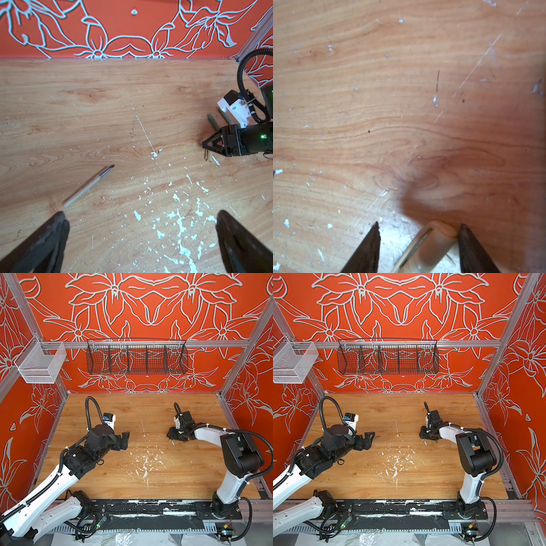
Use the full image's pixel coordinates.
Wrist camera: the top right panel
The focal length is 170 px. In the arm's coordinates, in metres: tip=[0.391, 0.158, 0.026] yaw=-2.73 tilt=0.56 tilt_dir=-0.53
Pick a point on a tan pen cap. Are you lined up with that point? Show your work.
Tan pen cap: pixel (423, 255)
Where the gripper would land: (425, 229)
Error right in the image ≈ 0.001 m
Error up in the image ≈ -0.010 m
Image right, in the arm's axes = (cos(yaw), sin(yaw)) = (cos(-2.73), sin(-2.73)) = (-0.916, -0.400)
Image up, in the arm's axes = (-sin(yaw), cos(yaw)) = (0.400, -0.916)
Move = error right × image right + error up × image up = 0.001 × (-0.916, -0.400) + (-0.010) × (0.400, -0.916) = (-0.005, 0.009) m
Target = tip + move = (0.391, 0.158) + (-0.005, 0.009) = (0.386, 0.167) m
Length of the move = √((-0.005)² + 0.009²) = 0.010 m
Lined up (within 0.02 m)? 0.010 < 0.02, so yes
